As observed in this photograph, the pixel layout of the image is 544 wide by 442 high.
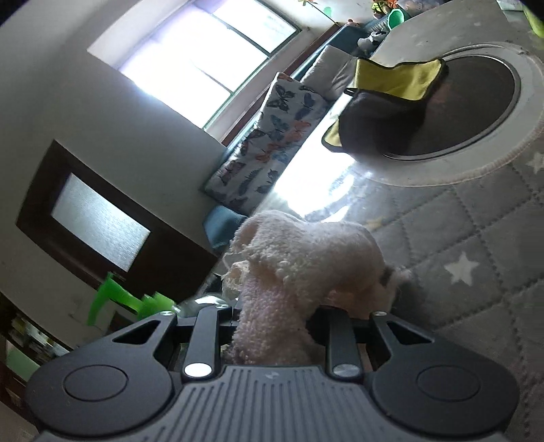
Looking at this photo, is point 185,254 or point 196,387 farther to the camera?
point 185,254

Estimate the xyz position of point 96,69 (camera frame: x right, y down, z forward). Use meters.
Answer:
(-1.390, -1.328, 1.303)

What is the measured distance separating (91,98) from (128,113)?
378 millimetres

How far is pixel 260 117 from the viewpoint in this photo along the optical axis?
1.645 metres

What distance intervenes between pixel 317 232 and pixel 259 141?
165.4 centimetres

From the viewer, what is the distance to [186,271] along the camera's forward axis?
205.2cm

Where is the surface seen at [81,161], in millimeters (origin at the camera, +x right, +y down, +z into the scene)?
(-1444, -570, 1462)

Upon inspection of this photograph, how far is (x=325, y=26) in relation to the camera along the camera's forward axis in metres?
2.053

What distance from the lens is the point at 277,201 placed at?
43.7 centimetres

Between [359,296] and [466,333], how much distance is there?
0.071 meters

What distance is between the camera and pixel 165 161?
1690mm

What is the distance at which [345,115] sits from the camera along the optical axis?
0.286m

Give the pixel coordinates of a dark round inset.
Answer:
(476,99)

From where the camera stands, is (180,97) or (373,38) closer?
(373,38)

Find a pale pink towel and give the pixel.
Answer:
[302, 258]

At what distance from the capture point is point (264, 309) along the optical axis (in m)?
0.089

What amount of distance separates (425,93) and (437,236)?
0.223 m

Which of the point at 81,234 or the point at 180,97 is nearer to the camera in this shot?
the point at 81,234

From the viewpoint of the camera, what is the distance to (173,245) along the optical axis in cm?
197.9
